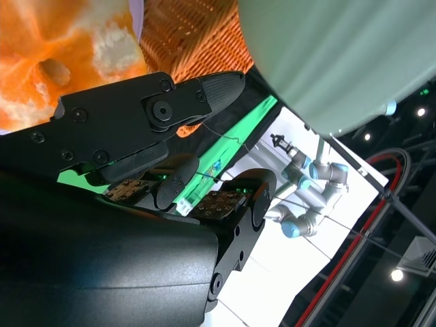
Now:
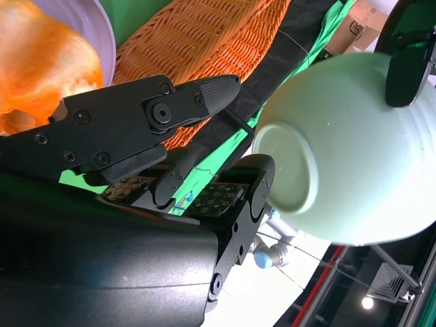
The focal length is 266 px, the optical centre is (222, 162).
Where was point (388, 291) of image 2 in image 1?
[420, 265]
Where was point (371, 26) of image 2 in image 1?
out of view
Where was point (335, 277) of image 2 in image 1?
[364, 249]
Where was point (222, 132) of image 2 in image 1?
[250, 99]
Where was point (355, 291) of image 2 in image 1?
[384, 264]
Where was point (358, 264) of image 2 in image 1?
[389, 237]
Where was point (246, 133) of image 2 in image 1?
[275, 100]
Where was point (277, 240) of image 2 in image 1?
[305, 210]
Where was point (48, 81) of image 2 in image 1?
[79, 23]
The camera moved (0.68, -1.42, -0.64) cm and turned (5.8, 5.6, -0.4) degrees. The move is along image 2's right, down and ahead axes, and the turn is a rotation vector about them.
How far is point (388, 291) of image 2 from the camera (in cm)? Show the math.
Match in image 1: (420, 265)
Lens distortion: small
With the camera's turn undone = (420, 265) rotated by (-5.8, -5.6, 0.4) degrees = (389, 291)
Parallax in x = 389 - 388 = 1 px, too small to triangulate
Depth by eye ≈ 187.4 cm
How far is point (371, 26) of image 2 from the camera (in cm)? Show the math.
Match in image 1: out of view, so can't triangulate
Depth by eye ≈ 151.3 cm
